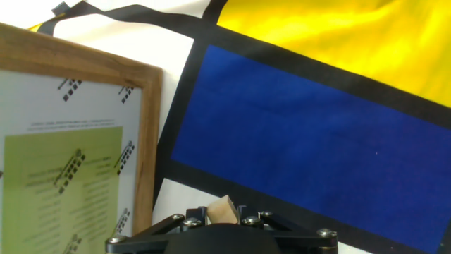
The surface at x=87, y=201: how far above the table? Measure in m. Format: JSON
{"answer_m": 0.111}
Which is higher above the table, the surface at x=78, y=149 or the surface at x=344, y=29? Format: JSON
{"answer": "surface at x=78, y=149"}
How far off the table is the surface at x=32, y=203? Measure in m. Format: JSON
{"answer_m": 0.172}
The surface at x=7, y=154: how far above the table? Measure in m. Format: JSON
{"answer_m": 0.194}
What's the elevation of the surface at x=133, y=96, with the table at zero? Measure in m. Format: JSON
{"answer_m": 0.046}
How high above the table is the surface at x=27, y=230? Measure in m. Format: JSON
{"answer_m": 0.177}
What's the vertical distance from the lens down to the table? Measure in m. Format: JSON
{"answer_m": 0.413}
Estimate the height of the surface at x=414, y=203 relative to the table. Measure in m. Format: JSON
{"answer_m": 0.000}
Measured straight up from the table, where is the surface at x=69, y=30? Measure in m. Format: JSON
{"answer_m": 0.022}
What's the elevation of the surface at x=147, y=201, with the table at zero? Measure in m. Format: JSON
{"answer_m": 0.015}
